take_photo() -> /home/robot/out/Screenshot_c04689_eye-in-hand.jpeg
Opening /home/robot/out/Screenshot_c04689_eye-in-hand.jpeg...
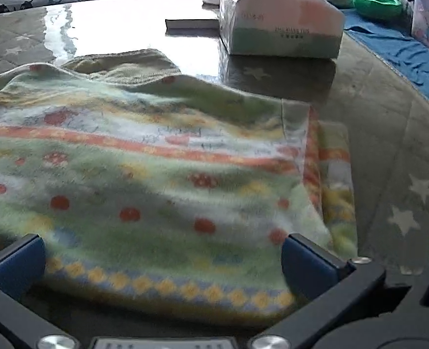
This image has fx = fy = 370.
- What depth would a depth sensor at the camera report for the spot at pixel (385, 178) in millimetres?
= 228
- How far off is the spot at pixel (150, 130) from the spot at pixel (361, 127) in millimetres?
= 166
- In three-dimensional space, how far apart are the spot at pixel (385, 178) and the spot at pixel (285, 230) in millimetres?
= 106
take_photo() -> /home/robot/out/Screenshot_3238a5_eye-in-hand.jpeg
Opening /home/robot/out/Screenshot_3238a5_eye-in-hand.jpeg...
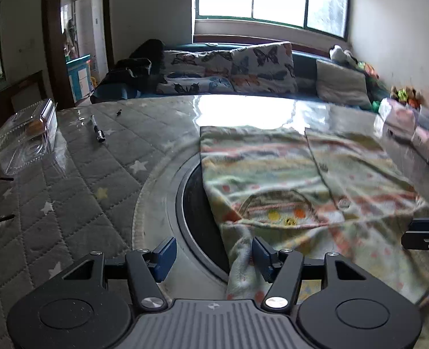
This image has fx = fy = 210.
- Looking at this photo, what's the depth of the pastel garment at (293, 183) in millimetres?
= 240
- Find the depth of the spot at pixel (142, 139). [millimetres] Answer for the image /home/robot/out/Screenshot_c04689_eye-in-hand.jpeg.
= 206
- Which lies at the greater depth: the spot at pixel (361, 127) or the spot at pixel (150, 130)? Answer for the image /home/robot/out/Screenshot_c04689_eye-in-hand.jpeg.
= spot at pixel (361, 127)
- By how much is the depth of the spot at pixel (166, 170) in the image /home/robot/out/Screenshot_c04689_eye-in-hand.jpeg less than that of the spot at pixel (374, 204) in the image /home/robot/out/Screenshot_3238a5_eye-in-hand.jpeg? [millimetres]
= 28
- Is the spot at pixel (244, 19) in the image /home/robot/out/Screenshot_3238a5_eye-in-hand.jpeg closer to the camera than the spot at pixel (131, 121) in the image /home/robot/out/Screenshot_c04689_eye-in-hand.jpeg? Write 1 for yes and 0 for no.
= 0
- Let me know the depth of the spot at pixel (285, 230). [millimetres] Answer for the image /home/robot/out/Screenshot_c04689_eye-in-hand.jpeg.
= 165
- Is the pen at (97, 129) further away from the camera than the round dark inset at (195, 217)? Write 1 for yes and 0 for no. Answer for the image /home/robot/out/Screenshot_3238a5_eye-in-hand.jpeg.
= 1.
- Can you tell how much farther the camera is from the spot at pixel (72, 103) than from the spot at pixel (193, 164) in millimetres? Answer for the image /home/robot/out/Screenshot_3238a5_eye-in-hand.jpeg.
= 1819
